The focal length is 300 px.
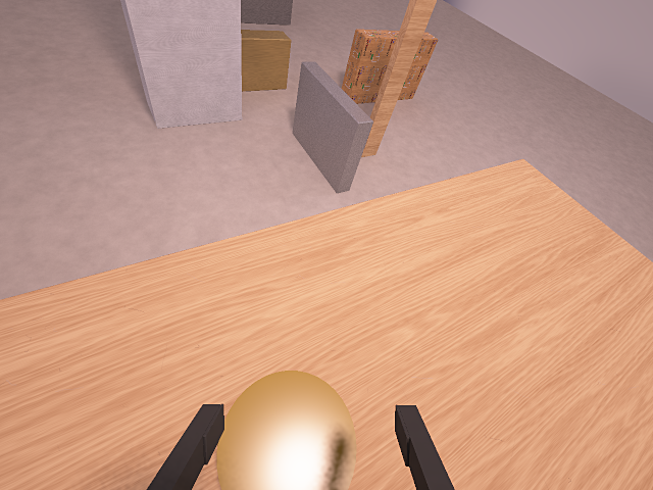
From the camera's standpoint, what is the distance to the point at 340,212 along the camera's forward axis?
38.8cm

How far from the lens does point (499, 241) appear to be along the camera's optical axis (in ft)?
1.371

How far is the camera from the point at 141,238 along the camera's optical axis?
1.101 m

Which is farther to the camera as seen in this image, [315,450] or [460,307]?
[460,307]

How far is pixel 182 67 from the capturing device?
133.3 cm

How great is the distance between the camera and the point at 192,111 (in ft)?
4.918

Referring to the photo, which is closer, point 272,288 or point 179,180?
point 272,288

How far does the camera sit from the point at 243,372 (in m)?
0.252

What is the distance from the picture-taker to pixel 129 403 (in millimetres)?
223

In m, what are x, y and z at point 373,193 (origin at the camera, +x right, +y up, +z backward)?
(0.237, 0.257, -1.521)

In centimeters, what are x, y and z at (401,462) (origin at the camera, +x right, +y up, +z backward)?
(5.8, -16.9, -23.6)

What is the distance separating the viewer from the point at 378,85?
201.1 cm

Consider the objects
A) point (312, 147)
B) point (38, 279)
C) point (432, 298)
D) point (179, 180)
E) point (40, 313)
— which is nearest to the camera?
point (40, 313)

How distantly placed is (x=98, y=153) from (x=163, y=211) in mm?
445

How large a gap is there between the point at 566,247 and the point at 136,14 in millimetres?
1522

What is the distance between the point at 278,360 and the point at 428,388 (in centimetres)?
13.7

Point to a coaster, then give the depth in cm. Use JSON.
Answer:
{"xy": [287, 437], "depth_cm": 22.7}

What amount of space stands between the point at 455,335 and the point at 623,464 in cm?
17.1
